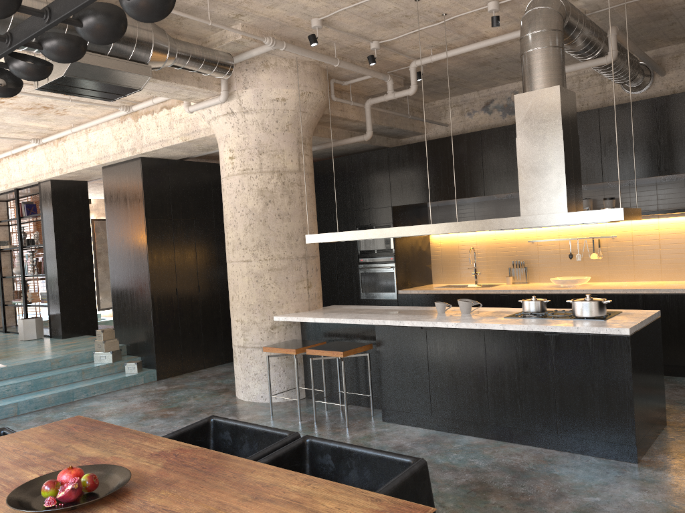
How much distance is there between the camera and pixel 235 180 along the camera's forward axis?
6502mm

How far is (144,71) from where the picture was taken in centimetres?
476

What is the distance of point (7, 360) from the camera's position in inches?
304

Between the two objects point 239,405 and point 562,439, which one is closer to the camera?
point 562,439

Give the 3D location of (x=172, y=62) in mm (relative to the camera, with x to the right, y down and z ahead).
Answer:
(-1446, -1657, 5059)

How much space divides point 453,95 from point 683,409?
541 centimetres

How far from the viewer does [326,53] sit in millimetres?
6508

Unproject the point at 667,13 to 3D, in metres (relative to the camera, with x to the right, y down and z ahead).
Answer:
(3.31, -2.48, 6.04)

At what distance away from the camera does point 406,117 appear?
8.88m

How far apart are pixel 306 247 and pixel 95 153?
382cm

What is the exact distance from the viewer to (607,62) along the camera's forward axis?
5494mm

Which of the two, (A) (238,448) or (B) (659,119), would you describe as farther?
(B) (659,119)

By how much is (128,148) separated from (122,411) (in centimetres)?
345

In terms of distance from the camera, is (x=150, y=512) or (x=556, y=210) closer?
(x=150, y=512)

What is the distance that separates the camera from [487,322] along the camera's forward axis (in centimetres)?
479

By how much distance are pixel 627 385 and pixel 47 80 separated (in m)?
4.81

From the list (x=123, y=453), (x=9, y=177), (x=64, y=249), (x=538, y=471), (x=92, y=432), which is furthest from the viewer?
(x=9, y=177)

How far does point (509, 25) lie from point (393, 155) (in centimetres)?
277

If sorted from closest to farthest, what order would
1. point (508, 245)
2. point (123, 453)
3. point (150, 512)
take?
point (150, 512) → point (123, 453) → point (508, 245)

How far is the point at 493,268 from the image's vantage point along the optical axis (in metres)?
8.73

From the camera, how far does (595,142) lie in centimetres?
678

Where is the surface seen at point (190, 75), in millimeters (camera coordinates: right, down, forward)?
(-1500, -1790, 5848)

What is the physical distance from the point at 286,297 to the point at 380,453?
3958 millimetres
